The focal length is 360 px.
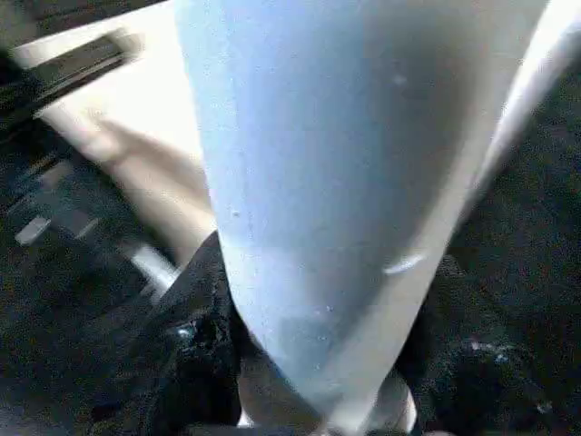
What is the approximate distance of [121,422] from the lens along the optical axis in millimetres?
56

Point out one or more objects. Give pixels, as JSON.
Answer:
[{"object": "leg", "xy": [336, 181]}]
